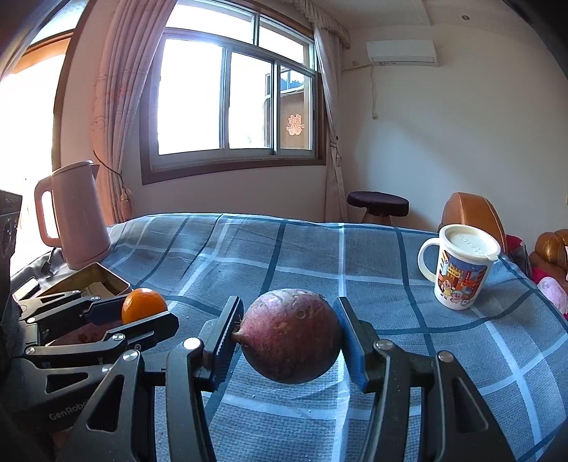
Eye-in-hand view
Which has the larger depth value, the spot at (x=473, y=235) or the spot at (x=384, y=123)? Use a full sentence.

From the camera's viewpoint, the farther of the spot at (x=473, y=235) and the spot at (x=384, y=123) is the spot at (x=384, y=123).

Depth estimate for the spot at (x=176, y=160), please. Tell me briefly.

The spot at (x=176, y=160) is at a depth of 114 cm.

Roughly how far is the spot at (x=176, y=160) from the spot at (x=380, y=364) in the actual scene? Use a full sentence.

The distance separating the spot at (x=176, y=160) and the spot at (x=380, y=364) is roughly 140 cm.

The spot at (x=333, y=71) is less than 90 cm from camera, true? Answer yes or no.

No.

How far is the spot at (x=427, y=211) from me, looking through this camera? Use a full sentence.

The image puts the spot at (x=427, y=211) at a depth of 194 cm.

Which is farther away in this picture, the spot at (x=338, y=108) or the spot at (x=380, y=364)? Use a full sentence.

Comparing the spot at (x=338, y=108) with the spot at (x=380, y=364), the object at greater depth is the spot at (x=338, y=108).

